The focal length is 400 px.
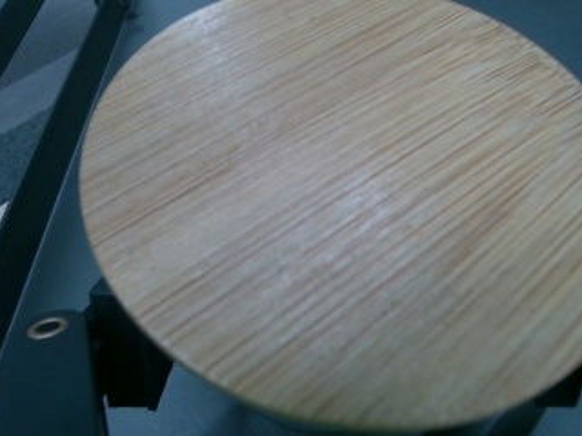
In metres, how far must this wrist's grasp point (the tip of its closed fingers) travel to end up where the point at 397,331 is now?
0.06

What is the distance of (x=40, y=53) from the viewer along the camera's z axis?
56.84 inches

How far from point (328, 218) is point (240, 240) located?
14mm

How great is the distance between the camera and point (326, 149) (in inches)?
2.65

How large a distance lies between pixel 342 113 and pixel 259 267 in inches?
1.26

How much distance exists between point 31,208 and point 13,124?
143.0cm

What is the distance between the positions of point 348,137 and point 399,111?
0.01 metres

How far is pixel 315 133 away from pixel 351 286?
27 millimetres

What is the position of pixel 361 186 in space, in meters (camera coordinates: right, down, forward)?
(0.011, -0.005, 0.065)

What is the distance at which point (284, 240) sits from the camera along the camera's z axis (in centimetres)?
6.0

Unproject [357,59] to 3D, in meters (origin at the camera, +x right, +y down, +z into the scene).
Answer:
(0.013, -0.031, 0.076)

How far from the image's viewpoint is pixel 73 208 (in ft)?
0.56

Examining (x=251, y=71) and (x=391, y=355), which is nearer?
(x=391, y=355)

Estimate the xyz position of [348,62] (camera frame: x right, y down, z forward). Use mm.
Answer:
(11, -30, 76)

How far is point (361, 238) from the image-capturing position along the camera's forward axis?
6.1 centimetres

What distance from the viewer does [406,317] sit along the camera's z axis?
0.183ft

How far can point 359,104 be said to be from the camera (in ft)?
0.23

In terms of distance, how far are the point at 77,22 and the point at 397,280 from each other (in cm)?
182.3

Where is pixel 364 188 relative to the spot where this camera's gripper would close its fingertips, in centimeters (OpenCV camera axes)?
(0.4, -1.1, -4.8)

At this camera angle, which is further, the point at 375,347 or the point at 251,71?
the point at 251,71

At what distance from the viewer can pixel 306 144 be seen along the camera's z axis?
0.222 ft

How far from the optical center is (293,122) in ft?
0.23
